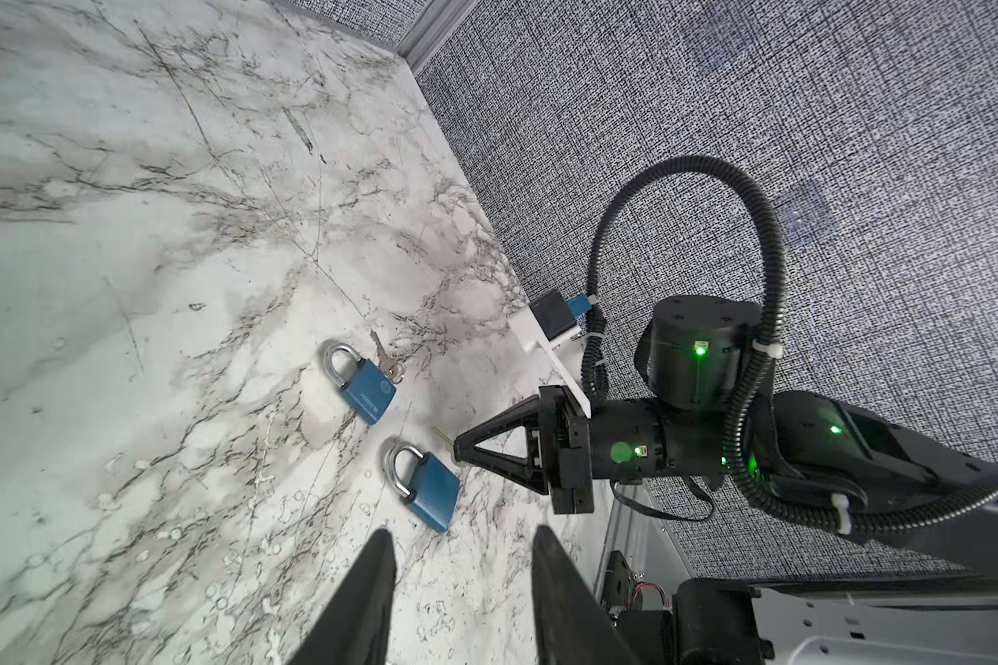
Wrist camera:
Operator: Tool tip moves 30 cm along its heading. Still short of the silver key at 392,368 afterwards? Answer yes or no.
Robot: no
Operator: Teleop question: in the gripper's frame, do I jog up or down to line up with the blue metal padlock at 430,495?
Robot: down
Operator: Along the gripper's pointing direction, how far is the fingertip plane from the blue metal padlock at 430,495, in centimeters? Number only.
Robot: 15.4
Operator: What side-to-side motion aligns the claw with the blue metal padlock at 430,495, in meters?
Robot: left by 0.021
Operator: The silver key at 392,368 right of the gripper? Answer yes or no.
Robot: no
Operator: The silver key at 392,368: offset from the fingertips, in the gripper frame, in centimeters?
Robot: left by 5.6, down by 9.5, forward by 22.9
